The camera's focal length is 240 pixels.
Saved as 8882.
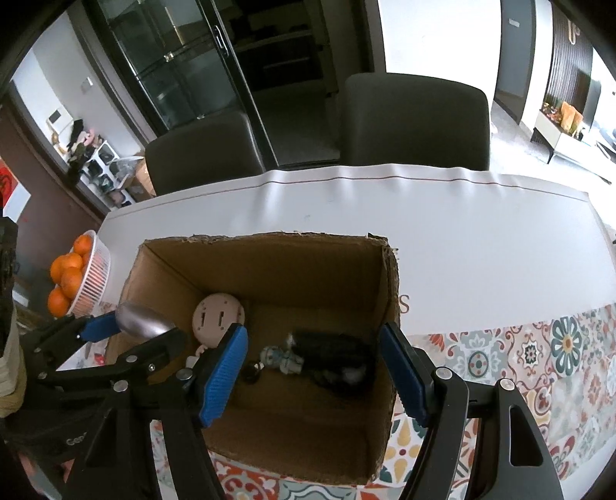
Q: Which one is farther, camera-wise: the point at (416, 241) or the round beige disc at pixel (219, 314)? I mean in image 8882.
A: point at (416, 241)
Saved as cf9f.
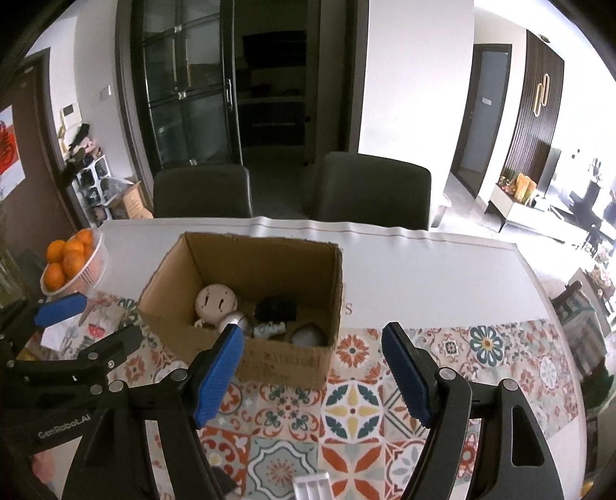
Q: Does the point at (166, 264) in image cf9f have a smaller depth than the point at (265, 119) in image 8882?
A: Yep.
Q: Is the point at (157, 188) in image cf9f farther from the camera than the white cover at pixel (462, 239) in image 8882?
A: Yep.
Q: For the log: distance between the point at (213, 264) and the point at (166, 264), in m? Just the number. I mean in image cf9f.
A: 0.085
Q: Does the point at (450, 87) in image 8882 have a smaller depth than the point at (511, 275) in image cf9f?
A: Yep.
